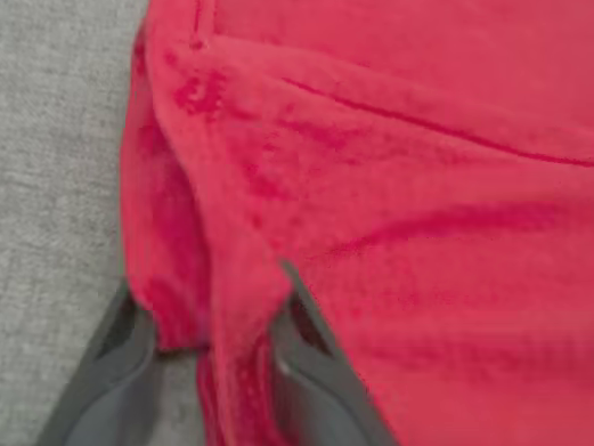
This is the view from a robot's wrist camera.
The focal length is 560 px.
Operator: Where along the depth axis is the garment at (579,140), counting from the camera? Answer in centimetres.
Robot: 14.2cm
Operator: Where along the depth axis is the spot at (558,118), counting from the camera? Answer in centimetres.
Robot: 15.0cm
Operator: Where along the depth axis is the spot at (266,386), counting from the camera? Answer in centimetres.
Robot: 8.8cm
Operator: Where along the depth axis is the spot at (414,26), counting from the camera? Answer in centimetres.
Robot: 15.6cm
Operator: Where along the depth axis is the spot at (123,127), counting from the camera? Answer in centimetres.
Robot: 11.2cm
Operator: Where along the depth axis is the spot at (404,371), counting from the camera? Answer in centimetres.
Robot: 10.1cm
